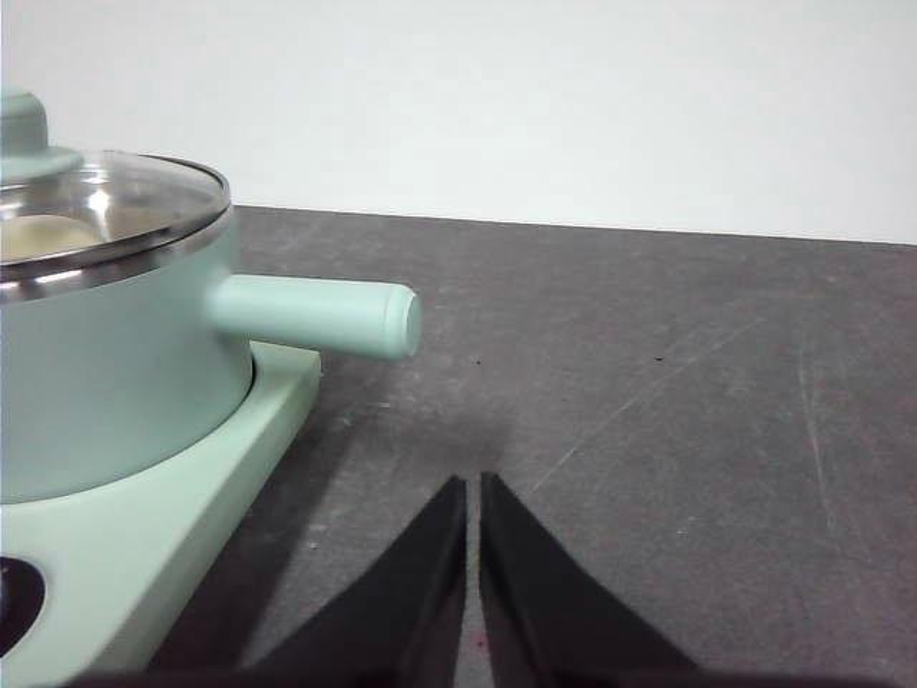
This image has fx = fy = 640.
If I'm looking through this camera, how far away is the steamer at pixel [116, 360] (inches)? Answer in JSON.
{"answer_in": 9.2}
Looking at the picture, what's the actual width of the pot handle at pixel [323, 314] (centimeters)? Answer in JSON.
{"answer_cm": 2.9}
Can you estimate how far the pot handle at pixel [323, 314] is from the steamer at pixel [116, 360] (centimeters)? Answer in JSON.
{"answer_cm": 7.4}
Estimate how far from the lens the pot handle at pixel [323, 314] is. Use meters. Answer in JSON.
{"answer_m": 0.253}
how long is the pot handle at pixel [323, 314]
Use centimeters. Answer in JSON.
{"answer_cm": 8.5}
